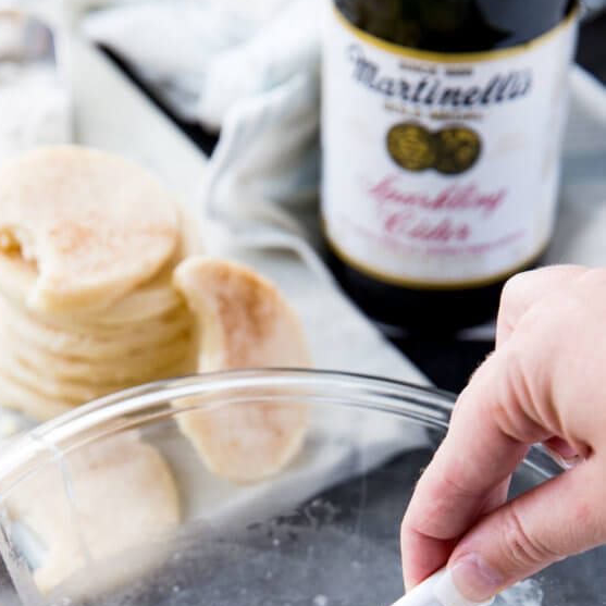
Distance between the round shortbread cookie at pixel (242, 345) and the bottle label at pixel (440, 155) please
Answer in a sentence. The direct distance between the round shortbread cookie at pixel (242, 345) and the bottle label at pixel (440, 155) works out to 0.086 meters.
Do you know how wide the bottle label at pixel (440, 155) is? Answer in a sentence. The bottle label at pixel (440, 155) has a width of 0.101 meters.
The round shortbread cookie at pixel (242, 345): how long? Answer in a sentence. The length of the round shortbread cookie at pixel (242, 345) is about 0.068 meters.
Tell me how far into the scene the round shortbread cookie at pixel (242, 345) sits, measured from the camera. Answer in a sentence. The round shortbread cookie at pixel (242, 345) sits 0.655 meters from the camera.
